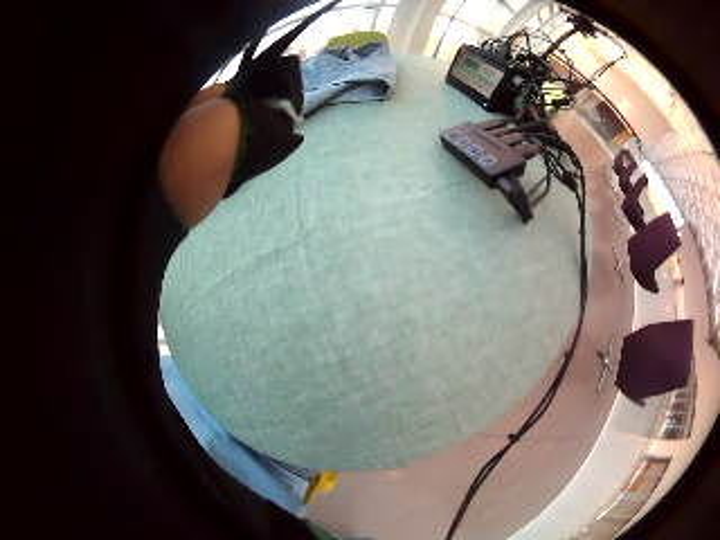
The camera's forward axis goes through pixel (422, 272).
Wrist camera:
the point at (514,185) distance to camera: 123 millimeters
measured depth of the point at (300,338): 105 millimeters
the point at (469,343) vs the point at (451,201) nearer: the point at (469,343)
